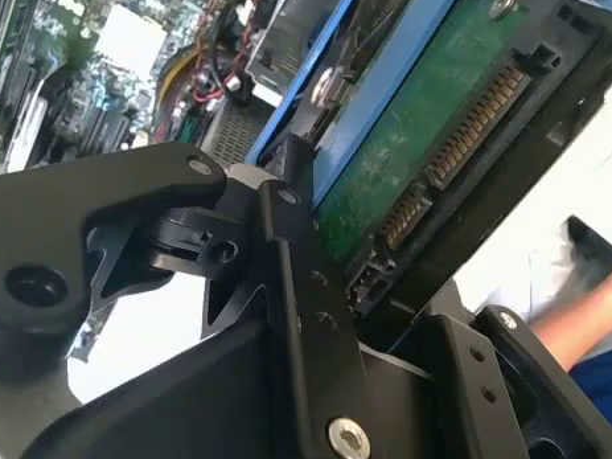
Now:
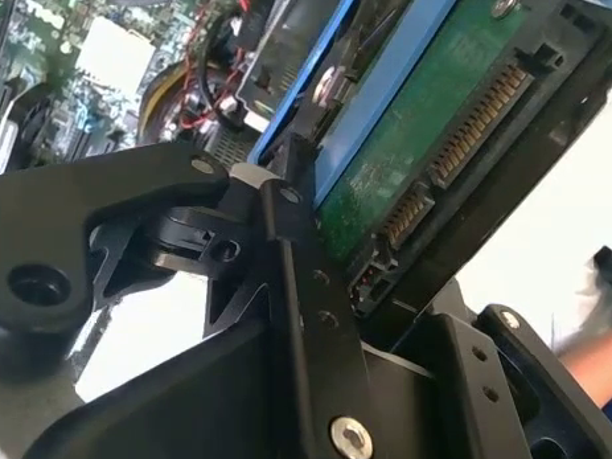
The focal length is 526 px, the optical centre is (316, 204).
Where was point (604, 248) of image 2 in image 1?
[574, 218]
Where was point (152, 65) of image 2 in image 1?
[164, 49]
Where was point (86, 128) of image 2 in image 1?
[104, 106]
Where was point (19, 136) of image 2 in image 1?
[47, 112]
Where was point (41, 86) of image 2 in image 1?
[65, 68]
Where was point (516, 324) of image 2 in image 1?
on the gripper
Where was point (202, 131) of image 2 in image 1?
[209, 109]
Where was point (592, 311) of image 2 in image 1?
[567, 281]
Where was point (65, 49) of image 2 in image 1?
[85, 34]
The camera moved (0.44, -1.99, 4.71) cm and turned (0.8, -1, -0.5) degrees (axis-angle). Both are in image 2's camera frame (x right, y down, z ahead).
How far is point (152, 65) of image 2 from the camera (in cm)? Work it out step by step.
Match in image 1: (164, 49)
Lens distortion: small
With the camera's turn undone = (164, 49) rotated by (-0.8, 1, 0.5) degrees = (176, 56)
Parallax in x = 176 − 152 = 24 px
Pixels from centre = 176 − 316 = -140 px
Depth = (focal length × move right − pixels from centre × move ahead) / parallax = (526 × 0.44 − (-140) × 4.71) / 24 = (231.44 − (-659.4)) / 24 = 890.84 / 24 = 37.1 cm
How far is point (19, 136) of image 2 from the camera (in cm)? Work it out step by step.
Match in image 1: (47, 112)
Lens distortion: small
With the camera's turn undone = (47, 112) rotated by (-0.8, 1, 0.5) degrees = (60, 118)
Parallax in x = 60 − 19 = 41 px
Pixels from centre = 60 − 316 = -256 px
Depth = (focal length × move right − pixels from centre × move ahead) / parallax = (526 × 0.44 − (-256) × 4.71) / 41 = (231.44 − (-1205.76)) / 41 = 1437.2 / 41 = 35.1 cm
